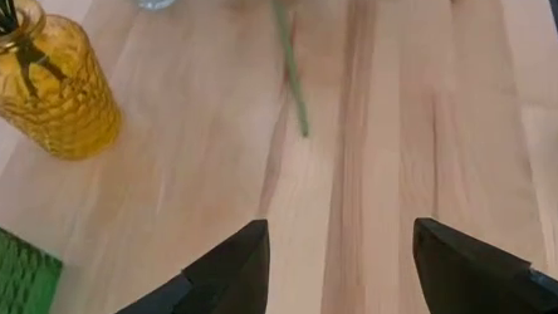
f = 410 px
in the picture how much farther away the spot at pixel [295, 11] is than the spot at pixel [383, 163]
Use a full sentence.
The front-to-back separation from the spot at pixel [383, 163] back to the spot at pixel [295, 11] is 85 mm.
What is the distance between the camera and the spot at pixel [106, 313]? Use a full sentence.
The estimated depth of the spot at pixel [106, 313] from the camera is 245 mm.
Depth reading at the spot at pixel [557, 195]? Answer in a sentence.
The distance between the camera and the spot at pixel [557, 195] comes out to 270 mm.
If I'm looking through this camera, how far away is the spot at pixel [436, 231]? Use a full sentence.
The z-distance from the camera to the spot at pixel [436, 231] is 90 mm.
Using depth, how far is the spot at pixel [557, 195] from the spot at pixel [106, 313]? Use a full sentence.
The distance separating the spot at pixel [557, 195] and the spot at pixel [106, 313] is roughly 305 mm.
Any idea how far the spot at pixel [295, 11] is from the spot at pixel [436, 231]? Use a full sentence.
The straight-line distance between the spot at pixel [295, 11] and the spot at pixel [436, 231] is 321 mm.
what is distance of the spot at pixel [367, 220] to the camera
Use a full sentence.
The spot at pixel [367, 220] appears at a camera distance of 268 mm.
Measure how far the spot at pixel [367, 220] and the spot at pixel [383, 163] are from each other. Use a full sentence.
Going straight from the spot at pixel [367, 220] to the spot at pixel [383, 163] covers 46 mm.
